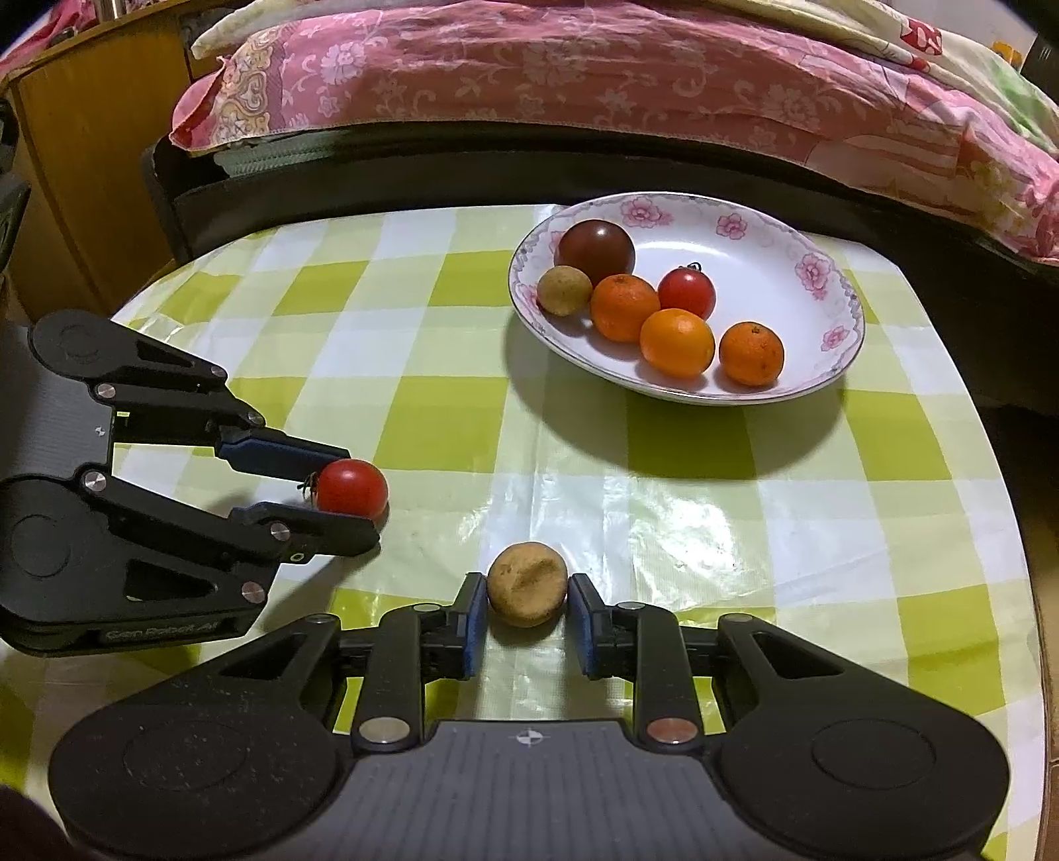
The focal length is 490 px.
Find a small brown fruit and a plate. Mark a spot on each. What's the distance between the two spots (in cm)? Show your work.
Small brown fruit: at (528, 583), depth ≈ 14.0 cm
Plate: at (821, 265), depth ≈ 22.9 cm
Offset across the image ≈ 22.4 cm
Depth offset = 22.9 - 14.0 = 8.9 cm
Straight-line distance = √(offset across the image² + depth offset²) = √(22.4² + 8.9²) = 24.1 cm
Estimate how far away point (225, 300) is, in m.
0.299
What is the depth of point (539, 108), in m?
0.278
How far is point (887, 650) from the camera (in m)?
0.142
